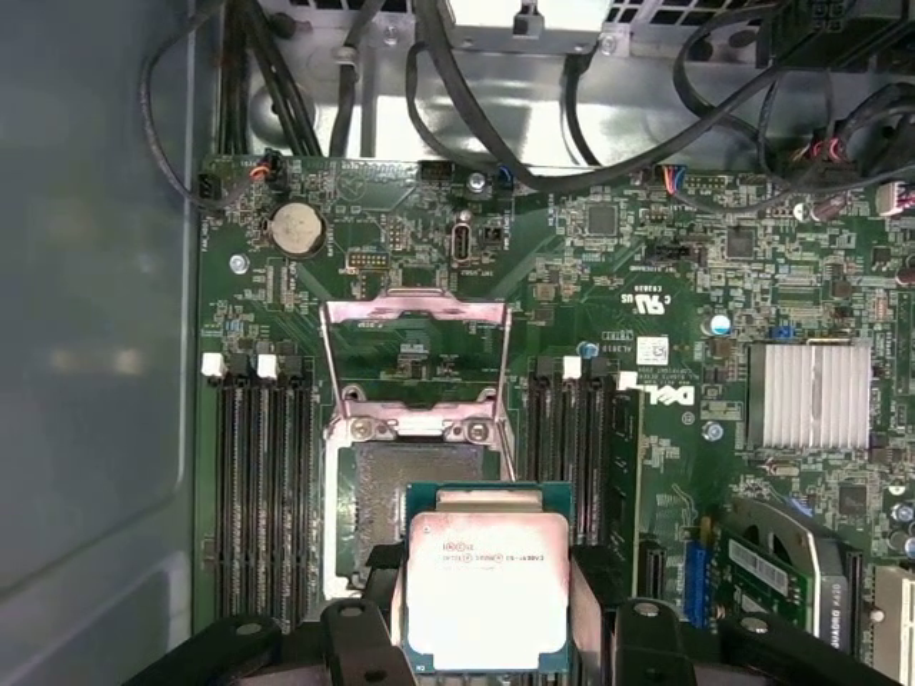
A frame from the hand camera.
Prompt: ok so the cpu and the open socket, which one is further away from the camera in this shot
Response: open socket

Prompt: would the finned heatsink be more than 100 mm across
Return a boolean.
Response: False

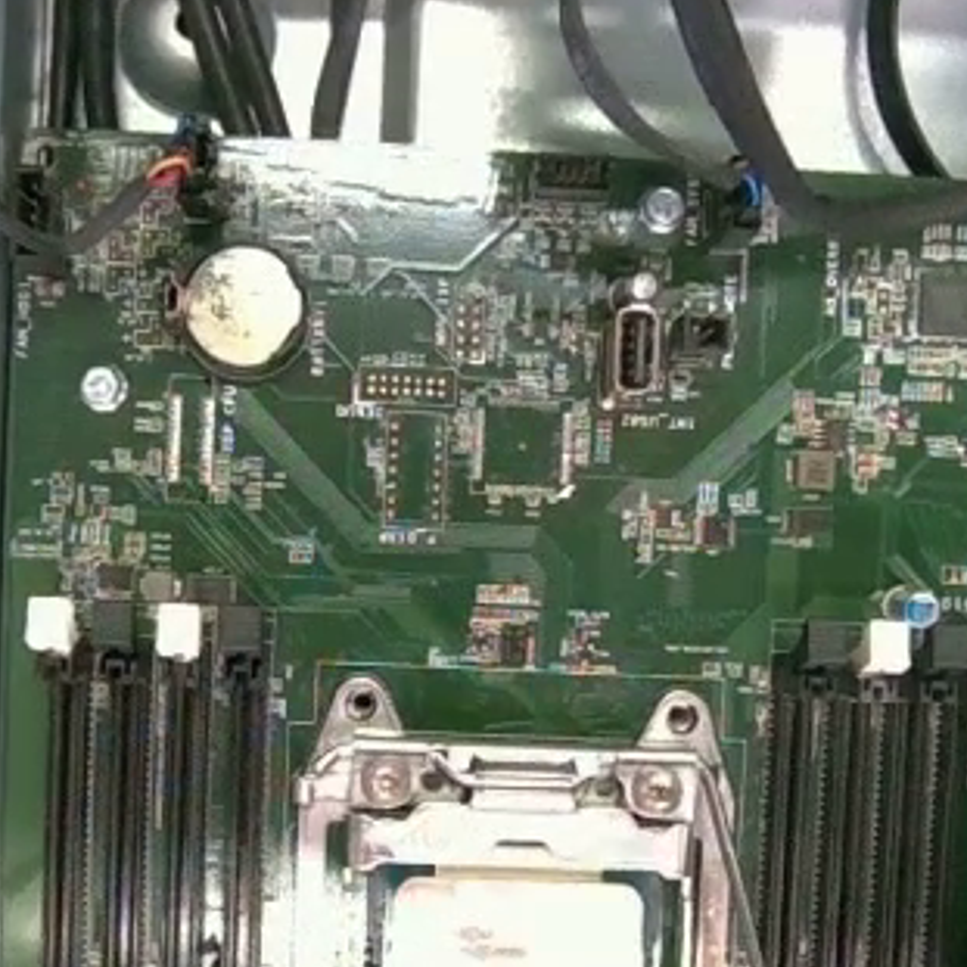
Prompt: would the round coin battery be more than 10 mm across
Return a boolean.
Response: True

